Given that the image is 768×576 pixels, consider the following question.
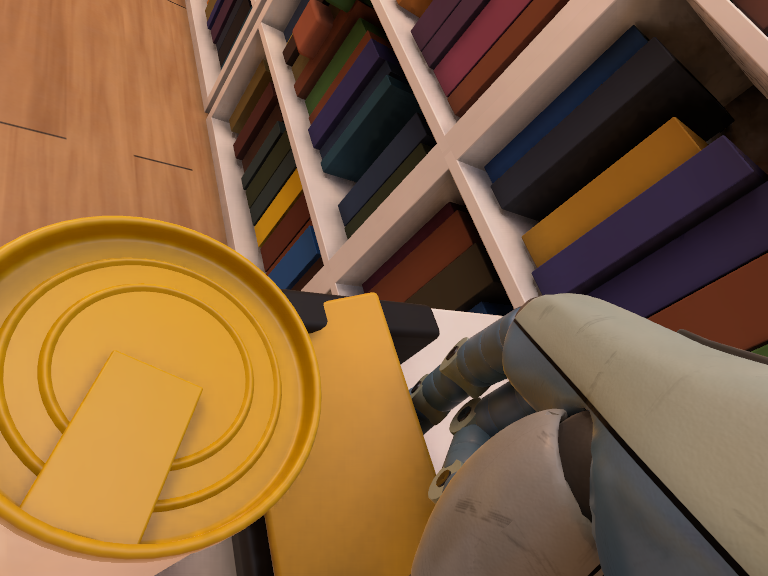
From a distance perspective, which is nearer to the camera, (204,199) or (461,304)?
(461,304)

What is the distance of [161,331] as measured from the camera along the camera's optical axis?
8.1 centimetres

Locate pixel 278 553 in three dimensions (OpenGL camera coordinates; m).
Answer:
(-0.027, -0.067, -0.128)

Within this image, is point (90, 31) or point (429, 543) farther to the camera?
point (90, 31)

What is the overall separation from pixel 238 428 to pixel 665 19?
2.257ft

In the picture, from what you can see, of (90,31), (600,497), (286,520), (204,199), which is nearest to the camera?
(600,497)

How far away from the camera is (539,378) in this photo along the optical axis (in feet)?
0.30

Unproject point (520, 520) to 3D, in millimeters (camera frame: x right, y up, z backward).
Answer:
(19, -32, -70)

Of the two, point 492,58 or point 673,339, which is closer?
point 673,339

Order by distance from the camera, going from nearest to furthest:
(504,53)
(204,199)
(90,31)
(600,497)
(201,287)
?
1. (600,497)
2. (201,287)
3. (504,53)
4. (204,199)
5. (90,31)

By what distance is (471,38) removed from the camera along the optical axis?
0.75 meters

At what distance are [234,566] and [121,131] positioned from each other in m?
1.32

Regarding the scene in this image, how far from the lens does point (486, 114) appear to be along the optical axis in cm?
65.4

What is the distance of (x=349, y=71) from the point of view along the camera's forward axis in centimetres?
97.5

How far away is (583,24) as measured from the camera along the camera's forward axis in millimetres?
561

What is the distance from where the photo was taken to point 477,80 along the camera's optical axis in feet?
2.40

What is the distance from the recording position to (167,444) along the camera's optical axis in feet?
0.23

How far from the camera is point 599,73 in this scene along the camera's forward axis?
1.953 ft

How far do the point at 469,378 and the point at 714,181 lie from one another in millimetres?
459

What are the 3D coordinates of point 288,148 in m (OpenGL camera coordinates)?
(-0.216, 0.316, -1.149)

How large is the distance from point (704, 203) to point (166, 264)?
1.734ft

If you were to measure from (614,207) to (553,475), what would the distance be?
1.853ft

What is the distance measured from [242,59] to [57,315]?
4.551 feet
